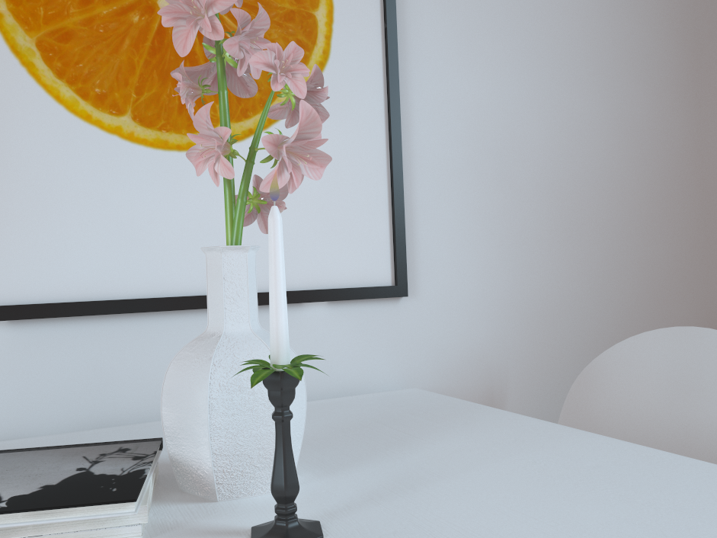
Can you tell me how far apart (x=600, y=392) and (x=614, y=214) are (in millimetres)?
456

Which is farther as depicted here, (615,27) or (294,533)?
(615,27)

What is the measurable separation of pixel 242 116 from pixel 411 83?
0.34 m

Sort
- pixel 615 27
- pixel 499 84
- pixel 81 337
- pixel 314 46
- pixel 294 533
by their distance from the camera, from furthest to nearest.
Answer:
pixel 615 27
pixel 499 84
pixel 314 46
pixel 81 337
pixel 294 533

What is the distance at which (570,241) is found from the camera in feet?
4.67

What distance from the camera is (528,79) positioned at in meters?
1.38

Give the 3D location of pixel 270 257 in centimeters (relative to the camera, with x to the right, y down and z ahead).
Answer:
(-7, -1, 54)

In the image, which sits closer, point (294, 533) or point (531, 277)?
point (294, 533)

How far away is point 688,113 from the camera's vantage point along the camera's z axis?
1601 mm

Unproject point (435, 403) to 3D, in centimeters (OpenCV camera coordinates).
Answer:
(12, 21, 106)

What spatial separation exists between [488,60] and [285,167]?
813 millimetres

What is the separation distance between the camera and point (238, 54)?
671 millimetres

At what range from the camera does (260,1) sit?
43.7 inches

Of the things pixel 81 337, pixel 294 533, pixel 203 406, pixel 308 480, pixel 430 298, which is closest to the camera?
pixel 294 533

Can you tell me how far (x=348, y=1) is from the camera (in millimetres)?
1184

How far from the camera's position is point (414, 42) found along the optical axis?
1.26 meters

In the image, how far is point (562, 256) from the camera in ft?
4.63

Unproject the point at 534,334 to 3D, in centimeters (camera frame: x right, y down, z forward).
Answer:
(36, 13, 137)

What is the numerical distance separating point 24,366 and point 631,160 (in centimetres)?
127

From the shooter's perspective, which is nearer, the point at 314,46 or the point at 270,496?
the point at 270,496

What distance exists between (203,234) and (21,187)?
26 cm

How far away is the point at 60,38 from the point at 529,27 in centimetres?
90

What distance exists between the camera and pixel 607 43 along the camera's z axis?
149 centimetres
